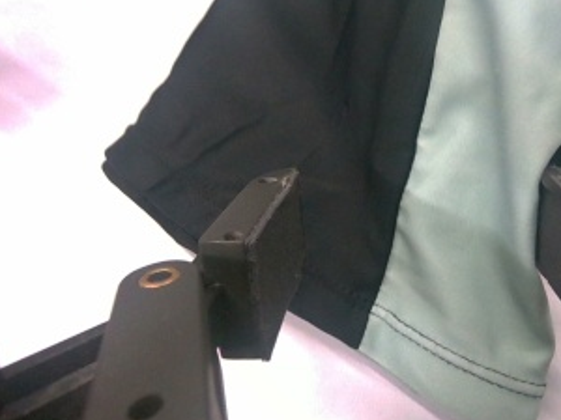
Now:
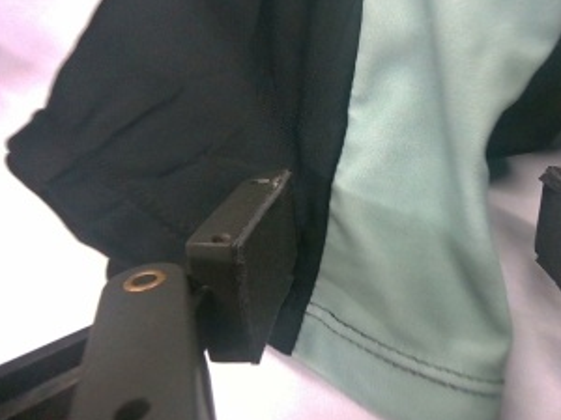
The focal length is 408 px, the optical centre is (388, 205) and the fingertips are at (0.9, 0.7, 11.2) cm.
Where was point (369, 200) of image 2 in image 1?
[433, 221]
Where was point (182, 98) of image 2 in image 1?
[265, 122]
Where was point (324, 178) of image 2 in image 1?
[393, 198]
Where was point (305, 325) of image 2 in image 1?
[370, 324]
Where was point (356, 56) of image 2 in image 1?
[426, 96]
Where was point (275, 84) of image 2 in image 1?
[349, 115]
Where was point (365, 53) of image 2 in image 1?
[435, 93]
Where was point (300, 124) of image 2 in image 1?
[372, 149]
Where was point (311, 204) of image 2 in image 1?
[379, 219]
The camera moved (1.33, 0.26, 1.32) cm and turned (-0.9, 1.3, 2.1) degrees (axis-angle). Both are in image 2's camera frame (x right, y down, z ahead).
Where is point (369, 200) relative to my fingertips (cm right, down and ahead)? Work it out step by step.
Match in image 1: (433, 221)
Lens distortion: small
Corrected for the turn = (433, 221) rotated by (0.9, -1.3, -2.1) degrees = (424, 213)
Disparity in x = 424 - 369 = 55 px
Pixels from centre = 424 - 388 = 36 px
Depth = (focal length * move right - pixels from centre * move ahead) / disparity = (408 * 1.33 - 36 * 1.32) / 55 = (542.64 - 47.52) / 55 = 495.12 / 55 = 9.0 cm
Right of the camera = (x - centre x) * depth / focal length = (369 - 388) * 9.0 / 408 = -0.4 cm
Down from the camera = (y - centre y) * depth / focal length = (200 - 205) * 9.0 / 408 = -0.1 cm
Offset = (right, down, depth) - fingertips = (-0.4, -0.1, 9.0) - (0.9, 0.7, 11.2) = (-1.3, -0.8, -2.2) cm
Would the fingertips close on that exact spot? maybe
